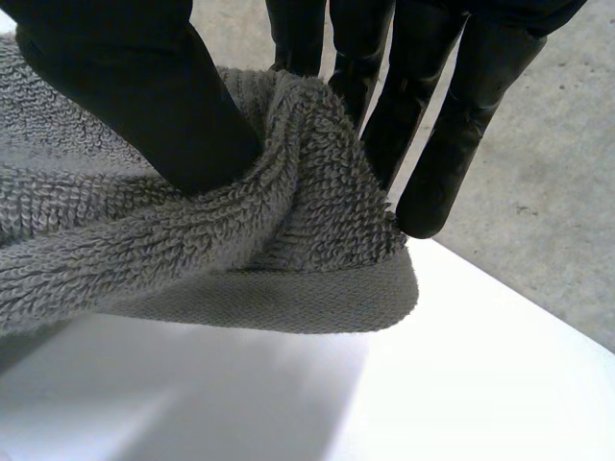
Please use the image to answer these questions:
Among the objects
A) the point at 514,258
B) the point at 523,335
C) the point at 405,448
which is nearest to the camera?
the point at 405,448

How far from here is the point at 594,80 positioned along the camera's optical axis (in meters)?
0.47

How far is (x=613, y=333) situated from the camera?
52.8 centimetres

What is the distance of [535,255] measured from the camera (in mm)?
543

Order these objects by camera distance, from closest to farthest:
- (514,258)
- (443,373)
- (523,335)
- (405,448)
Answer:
(405,448), (443,373), (523,335), (514,258)

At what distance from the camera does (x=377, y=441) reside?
246mm

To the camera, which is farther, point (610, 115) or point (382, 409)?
point (610, 115)

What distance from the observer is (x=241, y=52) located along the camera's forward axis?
25.50 inches

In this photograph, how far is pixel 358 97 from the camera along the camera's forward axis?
0.15m

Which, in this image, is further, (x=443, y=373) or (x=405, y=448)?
(x=443, y=373)

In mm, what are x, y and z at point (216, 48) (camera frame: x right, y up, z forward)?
(-154, 316, 665)

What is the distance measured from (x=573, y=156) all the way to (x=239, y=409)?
1.704ft

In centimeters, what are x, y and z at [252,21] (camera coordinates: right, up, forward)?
(-8.6, 34.3, 62.7)

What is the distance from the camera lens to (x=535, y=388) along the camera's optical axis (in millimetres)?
348

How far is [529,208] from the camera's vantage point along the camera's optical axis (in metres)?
0.53

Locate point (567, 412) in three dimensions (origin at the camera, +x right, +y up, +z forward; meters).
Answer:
(0.235, -0.165, 0.335)

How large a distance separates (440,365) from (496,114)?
36.8 cm

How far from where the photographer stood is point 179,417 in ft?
0.68

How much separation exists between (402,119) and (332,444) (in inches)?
7.83

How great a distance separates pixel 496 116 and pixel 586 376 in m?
0.34

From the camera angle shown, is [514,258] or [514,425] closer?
[514,425]

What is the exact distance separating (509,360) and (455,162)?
335 mm

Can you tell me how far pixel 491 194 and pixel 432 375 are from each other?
0.33m
